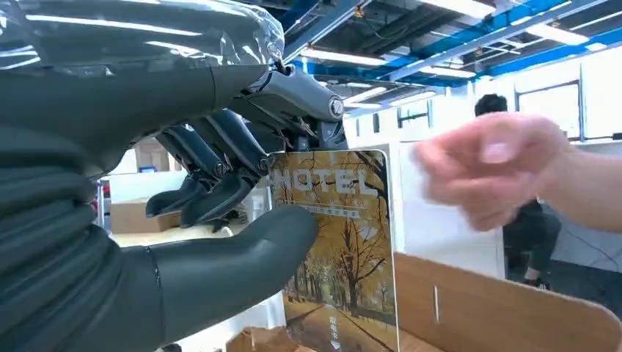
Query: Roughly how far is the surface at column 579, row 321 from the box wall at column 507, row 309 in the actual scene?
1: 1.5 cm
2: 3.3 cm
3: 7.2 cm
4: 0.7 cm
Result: 2
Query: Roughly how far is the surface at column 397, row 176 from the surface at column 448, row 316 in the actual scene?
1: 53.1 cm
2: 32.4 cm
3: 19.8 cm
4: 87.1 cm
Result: 3
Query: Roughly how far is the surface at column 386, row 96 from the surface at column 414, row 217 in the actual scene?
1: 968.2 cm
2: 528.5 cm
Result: 2
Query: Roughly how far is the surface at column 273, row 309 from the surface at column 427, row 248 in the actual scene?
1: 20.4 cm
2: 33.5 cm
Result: 1
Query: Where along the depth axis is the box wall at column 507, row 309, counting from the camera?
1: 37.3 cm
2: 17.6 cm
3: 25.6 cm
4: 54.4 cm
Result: 2
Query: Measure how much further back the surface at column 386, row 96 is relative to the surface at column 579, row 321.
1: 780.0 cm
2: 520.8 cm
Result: 2
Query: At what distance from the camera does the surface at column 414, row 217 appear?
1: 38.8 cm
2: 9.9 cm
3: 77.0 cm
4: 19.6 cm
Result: 1
